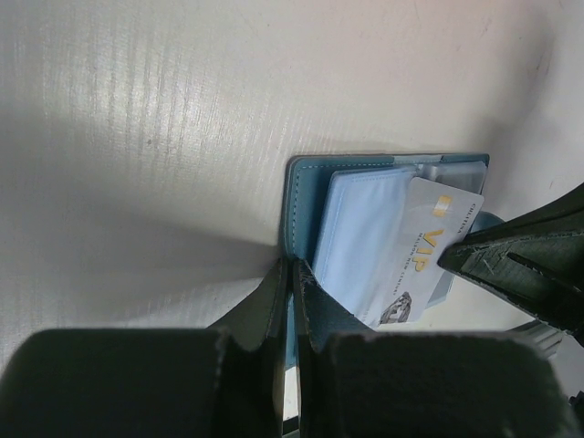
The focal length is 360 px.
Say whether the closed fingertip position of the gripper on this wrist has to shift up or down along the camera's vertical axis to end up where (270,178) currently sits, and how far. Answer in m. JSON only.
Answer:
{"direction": "up", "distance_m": 0.034}

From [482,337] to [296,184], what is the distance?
0.11 metres

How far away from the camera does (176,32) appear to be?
9.6 centimetres

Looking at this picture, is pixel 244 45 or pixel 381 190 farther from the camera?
pixel 381 190

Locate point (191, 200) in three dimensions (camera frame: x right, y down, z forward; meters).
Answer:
(-0.034, -0.008, 0.116)

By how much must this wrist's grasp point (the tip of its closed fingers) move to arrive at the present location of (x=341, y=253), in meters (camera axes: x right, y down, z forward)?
(0.023, -0.004, 0.012)

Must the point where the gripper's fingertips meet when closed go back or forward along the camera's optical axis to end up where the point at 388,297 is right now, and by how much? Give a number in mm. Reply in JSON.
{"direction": "forward", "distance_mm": 50}

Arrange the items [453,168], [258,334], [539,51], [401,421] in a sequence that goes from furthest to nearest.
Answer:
[539,51] > [453,168] > [258,334] > [401,421]

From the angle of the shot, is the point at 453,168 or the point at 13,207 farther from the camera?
the point at 453,168

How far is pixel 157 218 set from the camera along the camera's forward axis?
0.11m

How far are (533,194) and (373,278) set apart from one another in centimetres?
21.4

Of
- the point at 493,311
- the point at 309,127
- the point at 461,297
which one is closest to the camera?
the point at 309,127

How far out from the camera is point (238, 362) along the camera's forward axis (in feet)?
0.13

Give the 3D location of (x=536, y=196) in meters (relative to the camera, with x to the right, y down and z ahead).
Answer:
(0.214, -0.025, 0.315)

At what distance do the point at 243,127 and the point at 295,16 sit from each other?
39 millimetres

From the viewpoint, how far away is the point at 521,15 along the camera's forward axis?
0.647 feet

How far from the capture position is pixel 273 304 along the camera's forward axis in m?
0.10

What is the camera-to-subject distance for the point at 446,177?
0.20 m

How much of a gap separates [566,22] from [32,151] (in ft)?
1.00

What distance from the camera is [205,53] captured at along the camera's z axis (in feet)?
0.34

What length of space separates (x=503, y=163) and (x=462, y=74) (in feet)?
0.32

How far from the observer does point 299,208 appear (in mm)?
143

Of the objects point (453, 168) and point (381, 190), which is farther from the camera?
point (453, 168)

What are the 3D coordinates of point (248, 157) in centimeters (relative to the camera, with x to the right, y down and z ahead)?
(-1.6, -2.3, 12.4)

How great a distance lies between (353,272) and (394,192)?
0.04 meters

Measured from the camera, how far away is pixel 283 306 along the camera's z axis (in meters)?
0.10

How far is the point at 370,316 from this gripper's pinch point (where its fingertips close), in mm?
72
